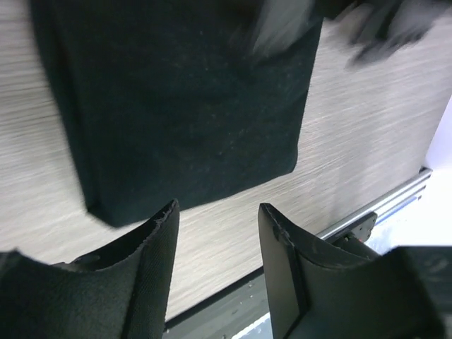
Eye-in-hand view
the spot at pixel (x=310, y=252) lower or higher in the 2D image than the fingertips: lower
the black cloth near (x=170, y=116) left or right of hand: left
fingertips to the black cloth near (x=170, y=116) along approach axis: 7 centimetres
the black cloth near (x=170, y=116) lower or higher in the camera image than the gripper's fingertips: higher
